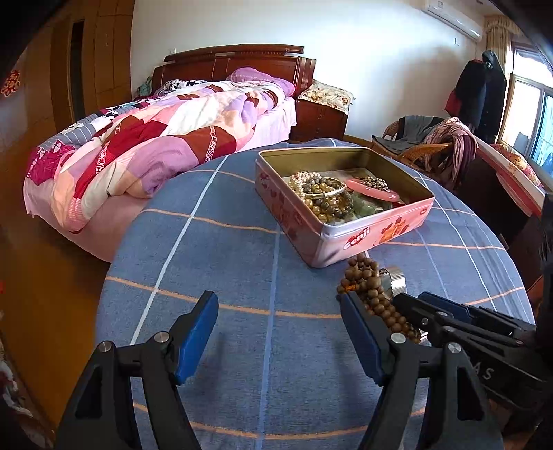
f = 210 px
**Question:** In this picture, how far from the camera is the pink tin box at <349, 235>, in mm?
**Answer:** 169

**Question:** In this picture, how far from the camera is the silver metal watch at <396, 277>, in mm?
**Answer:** 161

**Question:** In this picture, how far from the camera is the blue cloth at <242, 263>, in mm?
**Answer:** 178

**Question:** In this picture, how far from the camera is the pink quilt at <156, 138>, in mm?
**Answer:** 474

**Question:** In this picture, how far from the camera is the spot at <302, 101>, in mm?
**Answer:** 1757

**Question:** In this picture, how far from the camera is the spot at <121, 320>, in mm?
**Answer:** 117

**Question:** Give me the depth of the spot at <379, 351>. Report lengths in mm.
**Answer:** 67

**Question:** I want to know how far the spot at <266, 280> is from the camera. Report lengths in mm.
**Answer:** 170

